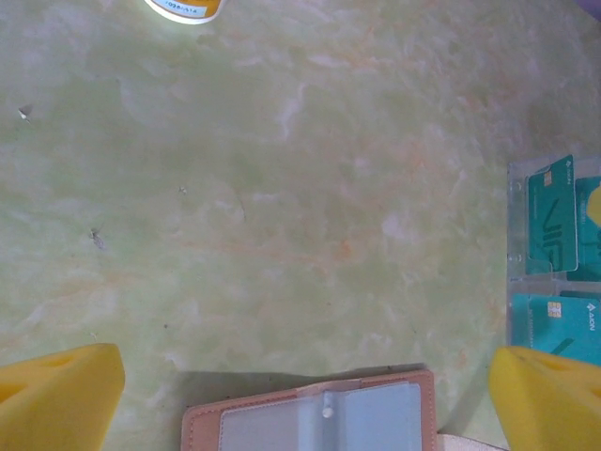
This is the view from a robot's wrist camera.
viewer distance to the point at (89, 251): 0.164 meters
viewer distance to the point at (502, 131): 0.319 meters
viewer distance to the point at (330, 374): 0.211 meters
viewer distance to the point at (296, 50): 0.231 meters
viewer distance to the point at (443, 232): 0.268 meters
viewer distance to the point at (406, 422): 0.220 meters
